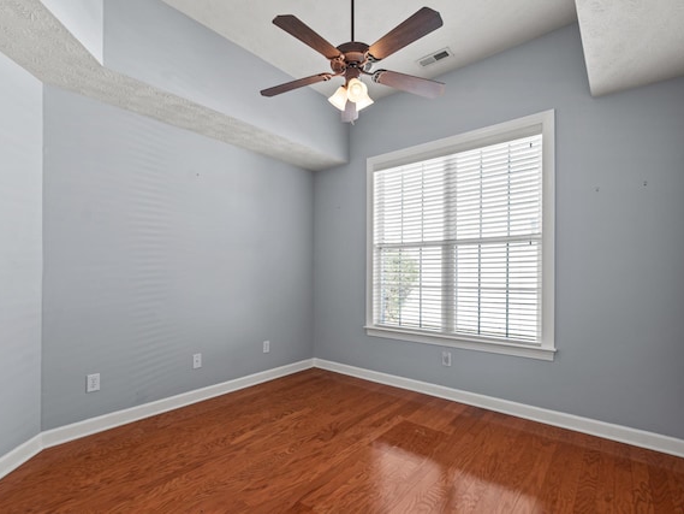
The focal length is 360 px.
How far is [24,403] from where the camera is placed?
2284mm

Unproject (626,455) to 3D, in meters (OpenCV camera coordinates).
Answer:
(1.89, 1.32, 2.47)

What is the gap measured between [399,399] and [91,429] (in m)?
2.55

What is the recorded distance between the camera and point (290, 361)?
4.33 meters

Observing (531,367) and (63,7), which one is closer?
(63,7)

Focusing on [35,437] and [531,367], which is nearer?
[35,437]

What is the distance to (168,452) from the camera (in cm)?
242

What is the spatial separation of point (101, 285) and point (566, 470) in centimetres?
343

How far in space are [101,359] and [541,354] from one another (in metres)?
3.45

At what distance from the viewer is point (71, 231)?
2559mm

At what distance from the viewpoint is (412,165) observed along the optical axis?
12.7ft

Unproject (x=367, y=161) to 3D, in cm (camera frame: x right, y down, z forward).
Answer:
(28, -109, 418)

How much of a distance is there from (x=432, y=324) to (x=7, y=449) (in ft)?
11.0

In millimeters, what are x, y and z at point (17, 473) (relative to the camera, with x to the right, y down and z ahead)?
(-1946, 1296, 2112)

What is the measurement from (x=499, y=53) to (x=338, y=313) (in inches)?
122

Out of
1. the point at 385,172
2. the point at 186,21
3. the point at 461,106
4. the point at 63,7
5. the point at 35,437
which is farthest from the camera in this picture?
the point at 385,172

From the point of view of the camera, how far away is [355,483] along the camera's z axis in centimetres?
211

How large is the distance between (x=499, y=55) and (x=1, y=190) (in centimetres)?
388

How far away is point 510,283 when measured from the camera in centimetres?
319

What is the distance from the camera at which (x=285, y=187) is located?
4304mm

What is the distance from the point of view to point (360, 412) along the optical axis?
3.17 metres

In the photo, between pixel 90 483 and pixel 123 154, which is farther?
pixel 123 154

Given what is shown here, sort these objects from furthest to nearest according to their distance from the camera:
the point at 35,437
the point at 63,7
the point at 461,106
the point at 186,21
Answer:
the point at 461,106
the point at 186,21
the point at 35,437
the point at 63,7
